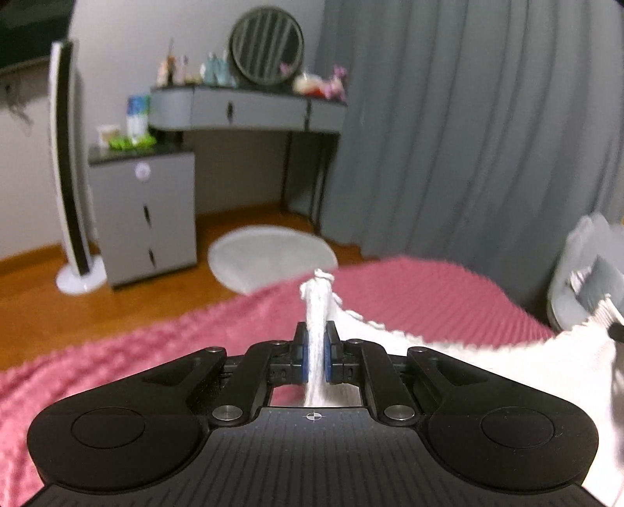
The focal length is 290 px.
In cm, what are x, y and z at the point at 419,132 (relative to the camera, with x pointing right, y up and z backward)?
(44.3, 50.2, -103.6)

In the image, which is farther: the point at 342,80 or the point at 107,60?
the point at 342,80

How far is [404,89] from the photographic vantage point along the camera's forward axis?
1021 mm

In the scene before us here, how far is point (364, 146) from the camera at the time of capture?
1.262 metres

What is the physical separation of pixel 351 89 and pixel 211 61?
67.1 cm

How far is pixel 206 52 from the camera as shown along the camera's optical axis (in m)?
1.009

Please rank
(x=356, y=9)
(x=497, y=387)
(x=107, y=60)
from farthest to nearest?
(x=356, y=9)
(x=107, y=60)
(x=497, y=387)

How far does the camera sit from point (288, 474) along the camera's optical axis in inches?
1.67

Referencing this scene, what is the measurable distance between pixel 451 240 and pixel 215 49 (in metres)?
1.330

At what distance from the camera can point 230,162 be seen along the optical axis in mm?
1440

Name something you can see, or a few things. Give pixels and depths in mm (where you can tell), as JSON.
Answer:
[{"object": "round rug", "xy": [273, 257], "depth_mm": 1314}, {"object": "tower fan", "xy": [70, 176], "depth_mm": 783}, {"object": "pink bedspread", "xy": [117, 359], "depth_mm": 213}, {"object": "dressing table", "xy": [250, 105], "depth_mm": 982}, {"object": "grey drawer cabinet", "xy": [144, 215], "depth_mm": 920}, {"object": "white knit garment", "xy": [507, 371]}]

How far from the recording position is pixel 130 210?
2.874ft

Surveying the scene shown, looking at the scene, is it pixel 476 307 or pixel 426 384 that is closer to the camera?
pixel 426 384

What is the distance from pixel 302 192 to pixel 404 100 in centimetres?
84.2

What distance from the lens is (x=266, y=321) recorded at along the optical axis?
0.963 ft

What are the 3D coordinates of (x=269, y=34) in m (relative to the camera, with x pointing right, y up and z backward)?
(-0.198, 1.115, -1.131)

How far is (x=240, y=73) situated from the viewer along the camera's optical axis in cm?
116.2

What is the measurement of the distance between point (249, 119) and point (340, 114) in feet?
1.619
